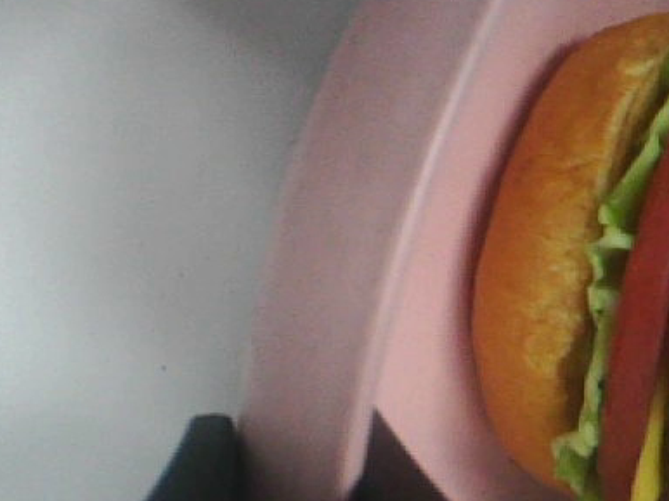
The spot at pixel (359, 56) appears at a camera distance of 9.5 centimeters.
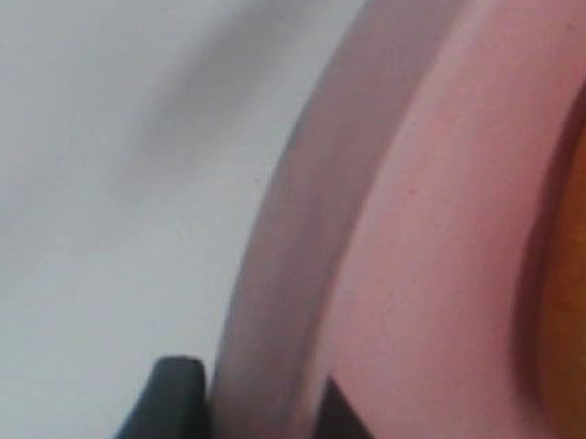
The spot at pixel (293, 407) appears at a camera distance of 8.8 centimeters.
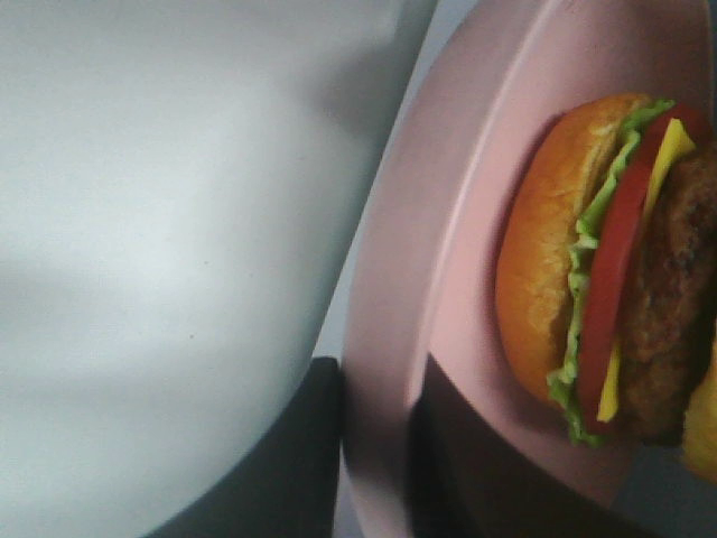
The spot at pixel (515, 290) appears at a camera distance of 14.9 centimeters.
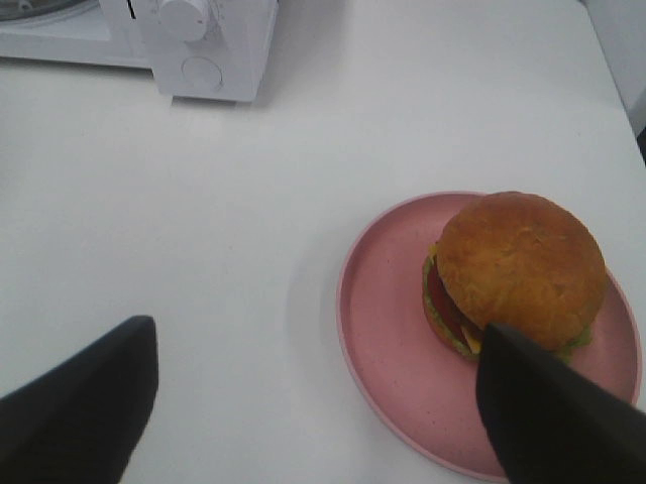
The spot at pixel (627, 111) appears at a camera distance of 50.2 centimeters.
